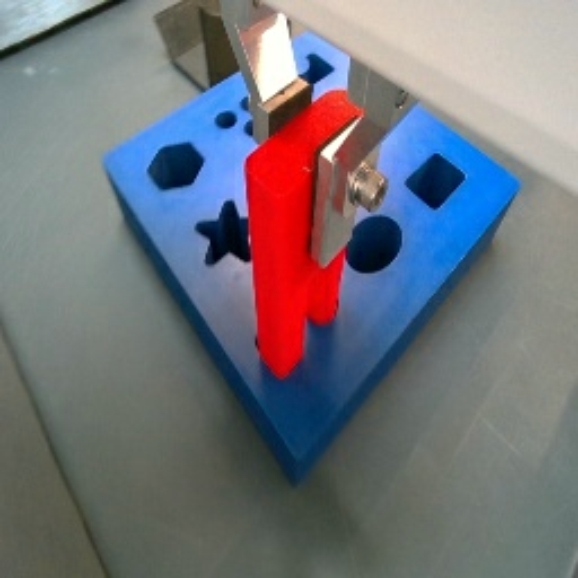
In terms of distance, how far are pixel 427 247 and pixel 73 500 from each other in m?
0.254

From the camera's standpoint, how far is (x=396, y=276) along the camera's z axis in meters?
0.224

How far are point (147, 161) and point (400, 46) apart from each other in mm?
242

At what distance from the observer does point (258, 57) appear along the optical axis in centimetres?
12.6

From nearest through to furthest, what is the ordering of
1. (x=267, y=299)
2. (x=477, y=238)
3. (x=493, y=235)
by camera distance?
(x=267, y=299) → (x=477, y=238) → (x=493, y=235)

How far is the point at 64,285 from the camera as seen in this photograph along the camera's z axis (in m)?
0.281

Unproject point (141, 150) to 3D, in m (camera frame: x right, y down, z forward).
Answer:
(-0.111, -0.084, 0.278)

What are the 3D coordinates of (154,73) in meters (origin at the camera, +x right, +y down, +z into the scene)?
(-0.150, -0.192, 0.412)

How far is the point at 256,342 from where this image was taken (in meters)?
0.206

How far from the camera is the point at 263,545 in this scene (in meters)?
0.203

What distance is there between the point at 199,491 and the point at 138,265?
0.483 feet

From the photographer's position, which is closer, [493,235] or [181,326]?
[181,326]

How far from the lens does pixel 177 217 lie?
0.246 m

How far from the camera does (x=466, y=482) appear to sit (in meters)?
0.217

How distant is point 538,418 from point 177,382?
245mm

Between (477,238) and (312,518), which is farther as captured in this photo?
(477,238)

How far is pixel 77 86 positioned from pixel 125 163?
0.201 metres

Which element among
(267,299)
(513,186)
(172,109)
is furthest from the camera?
(172,109)

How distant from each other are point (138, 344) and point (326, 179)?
193mm

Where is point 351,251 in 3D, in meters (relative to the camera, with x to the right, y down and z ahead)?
(0.050, -0.022, 0.256)

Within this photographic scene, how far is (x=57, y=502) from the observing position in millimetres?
198

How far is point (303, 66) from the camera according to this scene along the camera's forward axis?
1.080ft

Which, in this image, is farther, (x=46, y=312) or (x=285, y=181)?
(x=46, y=312)
